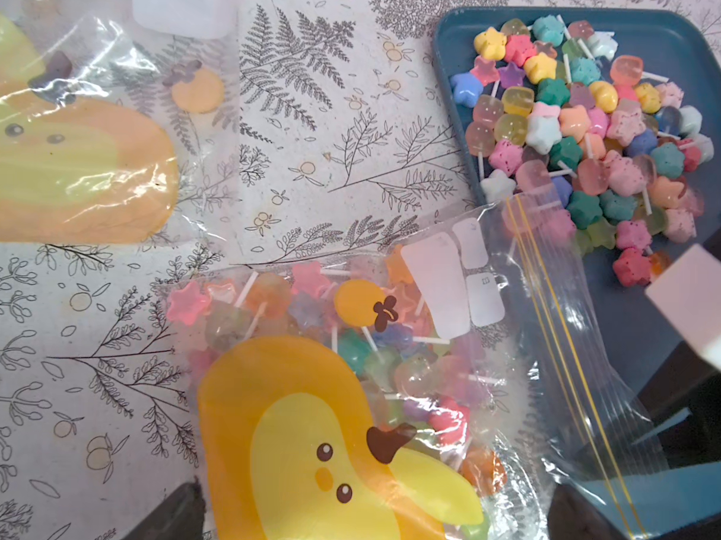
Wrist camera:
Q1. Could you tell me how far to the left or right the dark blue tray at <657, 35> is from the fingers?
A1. Right by 0.242 metres

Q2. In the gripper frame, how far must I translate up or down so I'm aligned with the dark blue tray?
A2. Up by 0.104 metres

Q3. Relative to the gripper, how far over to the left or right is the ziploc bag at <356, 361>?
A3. Left by 0.011 metres

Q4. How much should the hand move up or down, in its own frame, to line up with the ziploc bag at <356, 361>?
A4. Down by 0.032 metres

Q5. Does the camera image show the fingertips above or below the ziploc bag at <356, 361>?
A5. Below

